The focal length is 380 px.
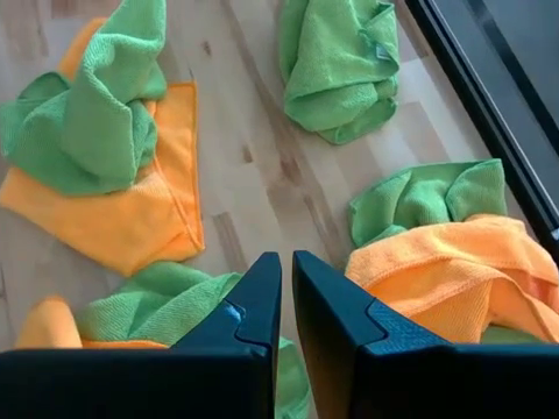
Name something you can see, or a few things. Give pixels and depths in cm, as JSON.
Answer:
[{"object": "lone green towel", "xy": [335, 64], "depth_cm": 40.6}, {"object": "wooden table", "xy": [260, 175], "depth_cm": 40.4}]

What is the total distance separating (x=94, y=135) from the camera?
29.4cm

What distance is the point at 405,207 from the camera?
40.0 cm

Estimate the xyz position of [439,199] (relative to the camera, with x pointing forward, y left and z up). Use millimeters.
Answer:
(413, -170, 11)

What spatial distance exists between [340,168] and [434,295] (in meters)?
0.17

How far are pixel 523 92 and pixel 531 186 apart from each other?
1480 millimetres

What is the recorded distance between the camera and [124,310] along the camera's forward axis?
305 millimetres

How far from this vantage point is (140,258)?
0.34 meters

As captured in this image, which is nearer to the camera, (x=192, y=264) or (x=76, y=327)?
(x=76, y=327)

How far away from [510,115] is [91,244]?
171.3 centimetres

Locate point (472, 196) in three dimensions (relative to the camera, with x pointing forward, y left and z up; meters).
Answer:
(0.417, -0.207, 0.014)

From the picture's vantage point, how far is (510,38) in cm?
170.7

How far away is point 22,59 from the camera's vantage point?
398 mm

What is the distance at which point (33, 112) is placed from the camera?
328 millimetres

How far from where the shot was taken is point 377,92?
1.399ft

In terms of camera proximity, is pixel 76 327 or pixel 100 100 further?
pixel 76 327

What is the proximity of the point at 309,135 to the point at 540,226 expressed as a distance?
27.0 cm

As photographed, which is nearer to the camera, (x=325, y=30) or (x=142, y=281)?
(x=142, y=281)
